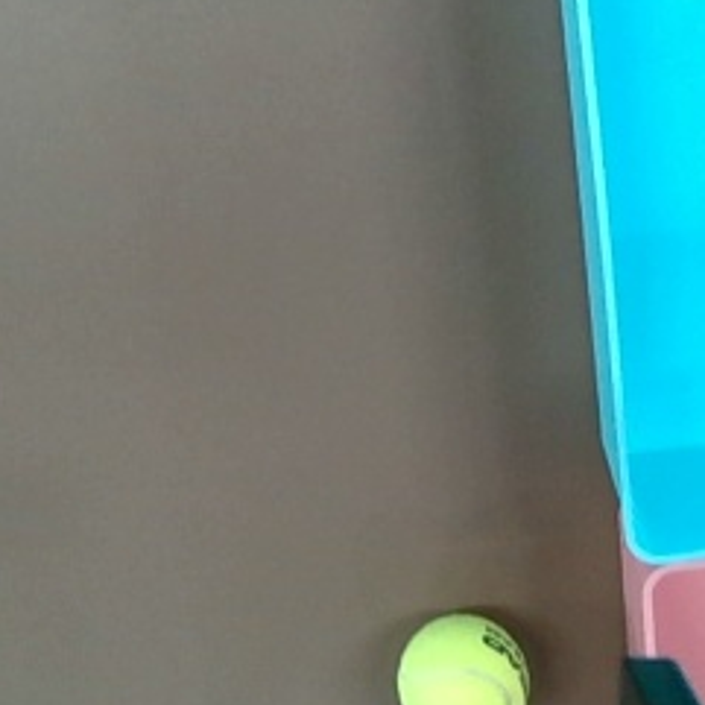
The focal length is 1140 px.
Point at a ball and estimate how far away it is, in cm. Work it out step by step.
Pixel: (460, 685)
Edge pixels: (396, 683), (530, 683)
Size in pixels = 530 - 396 = 134 px
Actual size ≈ 6.8 cm
Distance from the camera = focal length * actual size / size in pixels = 1140 * 6.8 / 134 = 57.9 cm
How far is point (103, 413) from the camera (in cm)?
56.7
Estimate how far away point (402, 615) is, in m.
0.590
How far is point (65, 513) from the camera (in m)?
0.578
